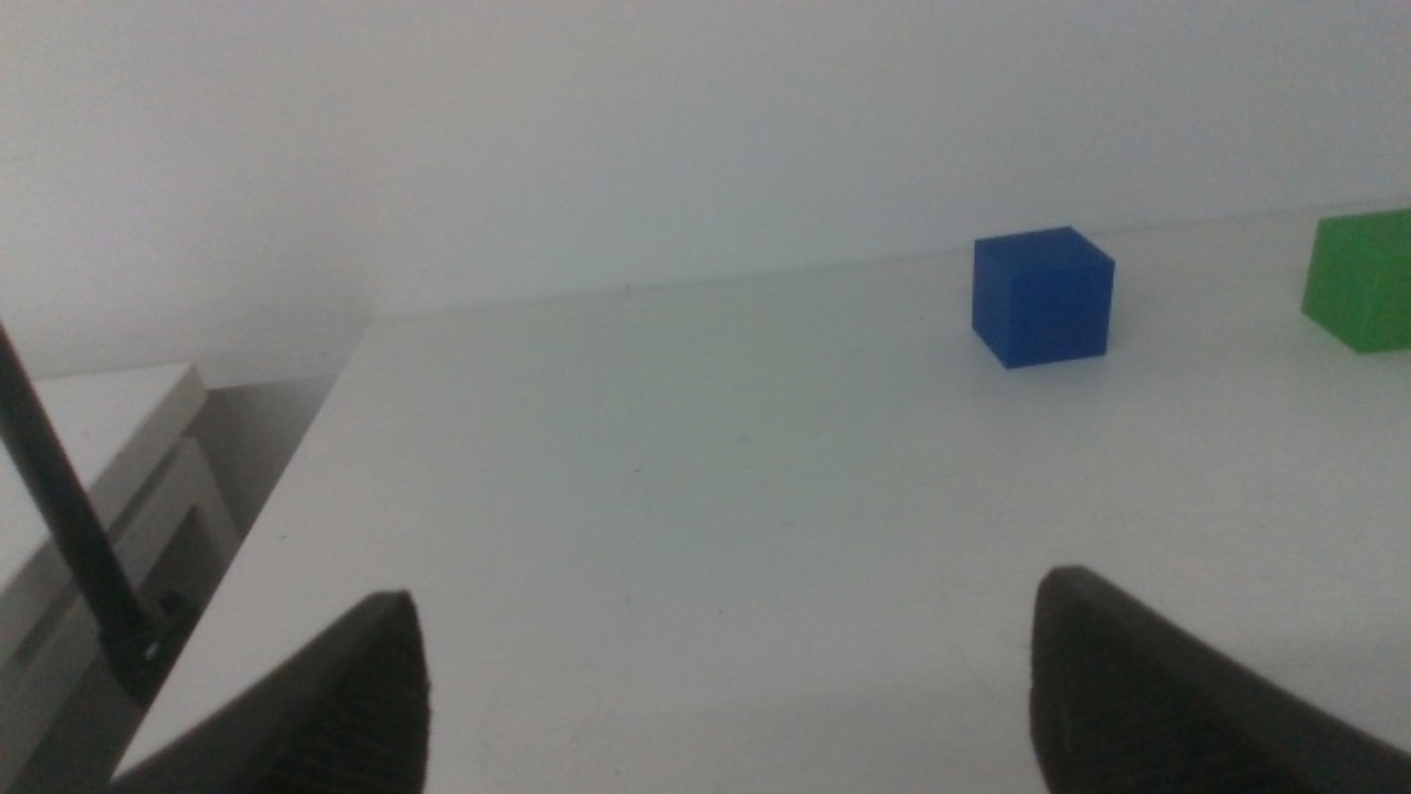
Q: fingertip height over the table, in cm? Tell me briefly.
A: The tips are 17.1 cm up.
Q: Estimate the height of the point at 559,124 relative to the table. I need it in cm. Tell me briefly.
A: It's 11.5 cm up.
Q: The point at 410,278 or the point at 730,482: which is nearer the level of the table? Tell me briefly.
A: It's the point at 730,482.
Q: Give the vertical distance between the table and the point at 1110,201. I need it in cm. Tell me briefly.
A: Its height is 2.2 cm.
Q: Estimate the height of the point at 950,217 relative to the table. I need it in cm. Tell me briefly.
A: Its height is 2.5 cm.
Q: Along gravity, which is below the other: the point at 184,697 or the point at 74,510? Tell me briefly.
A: The point at 184,697 is lower.
